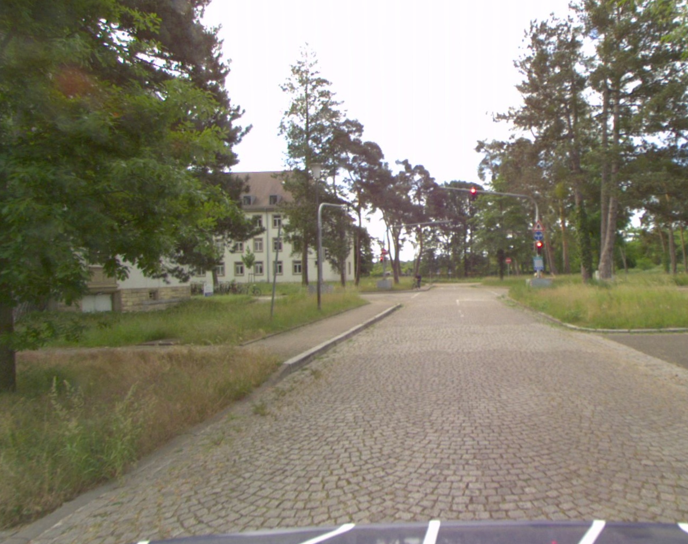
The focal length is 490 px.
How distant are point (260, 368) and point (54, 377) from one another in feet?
8.80

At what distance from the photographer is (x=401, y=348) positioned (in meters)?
11.1

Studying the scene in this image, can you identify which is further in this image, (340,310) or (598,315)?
(340,310)

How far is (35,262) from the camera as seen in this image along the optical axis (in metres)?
5.74

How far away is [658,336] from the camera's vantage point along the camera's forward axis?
35.7 feet

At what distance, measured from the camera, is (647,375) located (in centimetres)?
716

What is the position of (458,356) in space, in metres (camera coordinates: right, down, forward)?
(2.37, 1.71, 9.52)

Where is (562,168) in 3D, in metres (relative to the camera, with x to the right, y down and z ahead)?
(14.41, -6.82, 29.92)

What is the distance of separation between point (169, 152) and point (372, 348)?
5.88 metres

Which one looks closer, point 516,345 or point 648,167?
point 516,345

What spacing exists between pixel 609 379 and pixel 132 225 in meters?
7.91

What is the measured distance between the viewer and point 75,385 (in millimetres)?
7757

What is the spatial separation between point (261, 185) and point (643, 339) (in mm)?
75569

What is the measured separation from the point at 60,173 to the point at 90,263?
44.5 inches

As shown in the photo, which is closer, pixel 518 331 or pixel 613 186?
pixel 518 331

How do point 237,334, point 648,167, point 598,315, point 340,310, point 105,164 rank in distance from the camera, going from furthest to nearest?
point 648,167
point 340,310
point 598,315
point 237,334
point 105,164

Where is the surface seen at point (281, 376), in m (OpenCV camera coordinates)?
(-0.91, 1.71, 8.20)

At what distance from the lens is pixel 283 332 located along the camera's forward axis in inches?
522

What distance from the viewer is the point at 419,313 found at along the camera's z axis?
20.1 metres

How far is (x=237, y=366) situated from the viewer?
7.98 metres

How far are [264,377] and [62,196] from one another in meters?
3.78

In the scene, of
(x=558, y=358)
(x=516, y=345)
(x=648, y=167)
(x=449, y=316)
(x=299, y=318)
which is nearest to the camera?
(x=558, y=358)

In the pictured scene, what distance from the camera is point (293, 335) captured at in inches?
531
